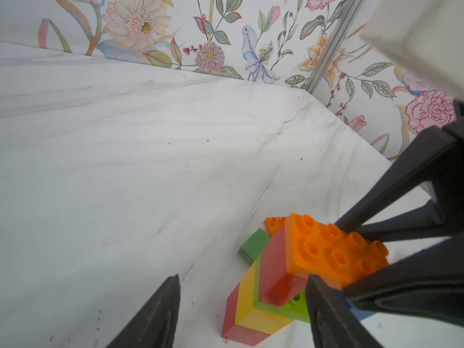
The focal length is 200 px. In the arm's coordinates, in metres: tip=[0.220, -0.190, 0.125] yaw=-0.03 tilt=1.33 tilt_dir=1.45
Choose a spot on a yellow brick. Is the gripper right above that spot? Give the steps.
Yellow brick: pixel (266, 322)
Spot straight below the gripper: (196, 344)
Error right in the picture: about 0.034 m
Error up in the picture: about 0.003 m
Picture right, in the arm's axes = (cos(yaw), sin(yaw)) = (cos(-0.03), sin(-0.03)) = (1.000, -0.030)
Picture up, in the arm's axes = (-sin(yaw), cos(yaw)) = (0.030, 1.000)
Move = error right * picture right + error up * picture up = 0.034 * (1.000, -0.030) + 0.003 * (0.030, 1.000) = (0.034, 0.002) m
Goal = tip + move = (0.220, -0.190) + (0.034, 0.002) = (0.254, -0.188) m
Length of the move = sqrt(0.034^2 + 0.002^2) = 0.034 m
Lined up (within 0.02 m)? 0.034 >= 0.02, so no
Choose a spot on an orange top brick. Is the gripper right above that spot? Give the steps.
Orange top brick: pixel (330, 253)
Spot straight below the gripper: (196, 344)
Error right in the picture: about 0.038 m
Error up in the picture: about 0.013 m
Picture right, in the arm's axes = (cos(yaw), sin(yaw)) = (cos(-0.03), sin(-0.03)) = (1.000, -0.030)
Picture up, in the arm's axes = (-sin(yaw), cos(yaw)) = (0.030, 1.000)
Move = error right * picture right + error up * picture up = 0.038 * (1.000, -0.030) + 0.013 * (0.030, 1.000) = (0.038, 0.012) m
Goal = tip + move = (0.220, -0.190) + (0.038, 0.012) = (0.258, -0.178) m
Length of the move = sqrt(0.038^2 + 0.012^2) = 0.040 m
Lined up (within 0.02 m)? 0.040 >= 0.02, so no
